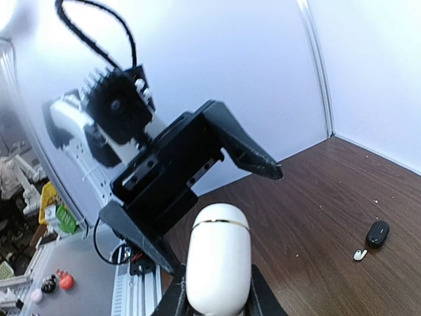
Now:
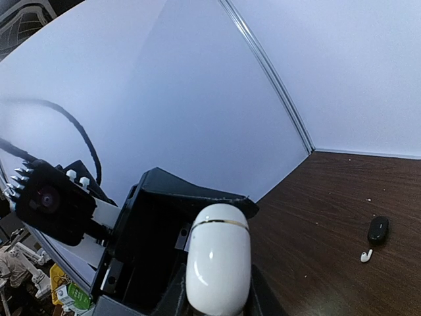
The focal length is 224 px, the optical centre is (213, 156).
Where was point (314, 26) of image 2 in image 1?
[374, 15]
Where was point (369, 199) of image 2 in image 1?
[376, 201]
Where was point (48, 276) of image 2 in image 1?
[39, 193]
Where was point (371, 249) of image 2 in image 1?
[366, 250]
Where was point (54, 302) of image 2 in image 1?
[40, 221]
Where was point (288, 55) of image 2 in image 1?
[338, 35]
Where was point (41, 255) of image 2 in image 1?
[37, 171]
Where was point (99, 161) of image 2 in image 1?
hidden
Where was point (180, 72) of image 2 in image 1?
[225, 18]
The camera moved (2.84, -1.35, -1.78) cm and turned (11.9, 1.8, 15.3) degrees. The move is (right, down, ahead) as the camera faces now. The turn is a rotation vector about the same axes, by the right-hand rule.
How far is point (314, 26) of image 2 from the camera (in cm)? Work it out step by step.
In image 1: (374, 15)
Lens distortion: too large to triangulate
Estimated depth ~ 51.1 cm
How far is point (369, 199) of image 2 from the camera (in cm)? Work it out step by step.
In image 1: (376, 201)
Lens distortion: too large to triangulate
Estimated depth ~ 43.3 cm
